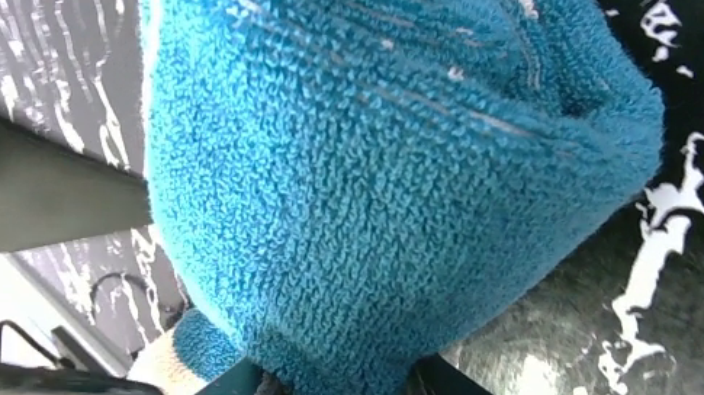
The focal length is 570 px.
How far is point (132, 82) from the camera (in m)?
0.254
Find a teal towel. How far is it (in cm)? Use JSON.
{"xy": [395, 112], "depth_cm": 7.8}
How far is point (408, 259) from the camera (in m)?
0.088
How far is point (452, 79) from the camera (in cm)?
8.1
